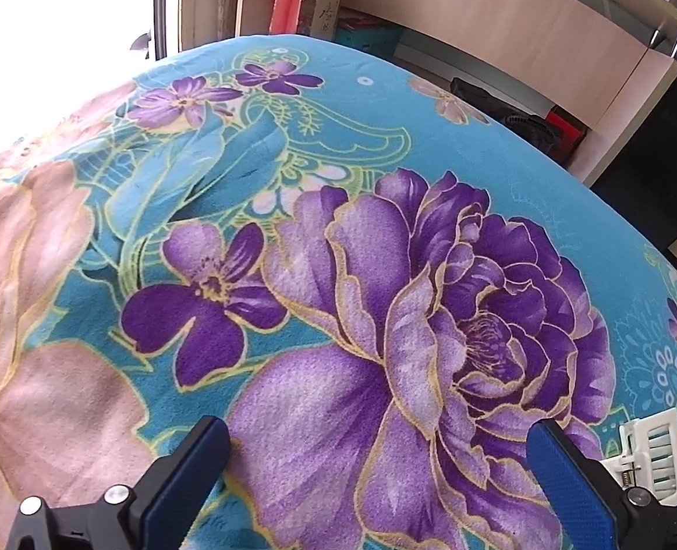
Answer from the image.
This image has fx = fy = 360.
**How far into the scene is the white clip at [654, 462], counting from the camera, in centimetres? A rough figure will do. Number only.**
10

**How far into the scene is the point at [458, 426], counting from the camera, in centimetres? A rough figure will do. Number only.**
12

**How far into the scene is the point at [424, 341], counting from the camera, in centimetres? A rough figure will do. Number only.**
14

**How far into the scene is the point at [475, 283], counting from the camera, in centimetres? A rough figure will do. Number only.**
17

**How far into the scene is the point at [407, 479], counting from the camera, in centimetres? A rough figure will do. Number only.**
11

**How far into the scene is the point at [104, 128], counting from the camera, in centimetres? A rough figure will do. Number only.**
18

